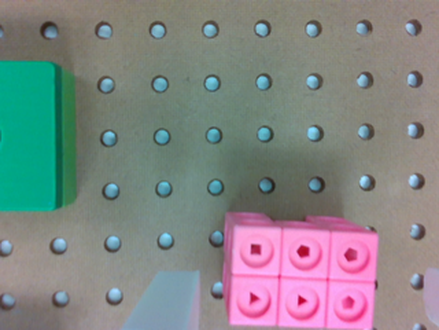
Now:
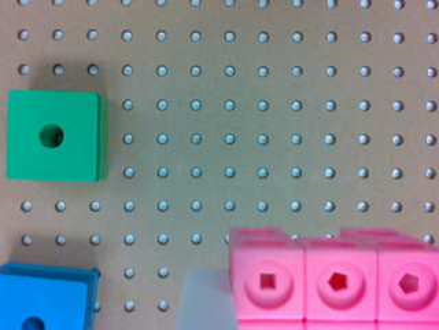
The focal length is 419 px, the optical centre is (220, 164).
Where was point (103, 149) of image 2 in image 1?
[68, 155]
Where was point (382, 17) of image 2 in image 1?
out of view
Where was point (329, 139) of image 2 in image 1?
[417, 130]
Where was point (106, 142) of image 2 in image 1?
[73, 144]
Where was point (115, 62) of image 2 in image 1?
[85, 18]
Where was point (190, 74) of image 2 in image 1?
[202, 36]
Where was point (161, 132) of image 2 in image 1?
[159, 127]
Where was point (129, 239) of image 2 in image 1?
[114, 296]
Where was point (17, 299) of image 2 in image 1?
out of view
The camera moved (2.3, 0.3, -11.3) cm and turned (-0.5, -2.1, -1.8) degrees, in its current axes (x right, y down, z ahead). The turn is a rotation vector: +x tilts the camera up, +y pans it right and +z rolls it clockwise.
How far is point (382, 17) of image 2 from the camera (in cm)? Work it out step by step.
Match in image 1: out of view, so can't triangulate
Depth ~ 31.8 cm
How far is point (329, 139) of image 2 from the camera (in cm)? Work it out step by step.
Match in image 1: (417, 130)
Lens distortion: small
Without the rotation = (417, 130) rotated by (0.5, 2.1, 1.8) degrees = (437, 132)
Shift in x = 437 - 329 = 108 px
Pixels from centre = 437 - 220 = 217 px
Depth = (focal length * move right - pixels from centre * move ahead) / shift = (419 * 2.3 - 217 * (-11.3)) / 108 = (963.7 - (-2452.1)) / 108 = 3415.8 / 108 = 31.6 cm
